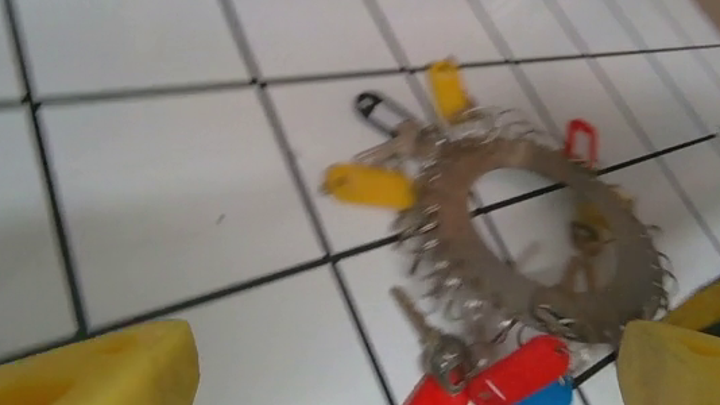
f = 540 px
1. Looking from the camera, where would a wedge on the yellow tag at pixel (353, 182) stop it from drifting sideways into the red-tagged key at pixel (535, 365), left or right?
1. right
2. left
1
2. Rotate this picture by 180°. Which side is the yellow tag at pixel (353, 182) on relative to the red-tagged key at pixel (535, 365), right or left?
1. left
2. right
2
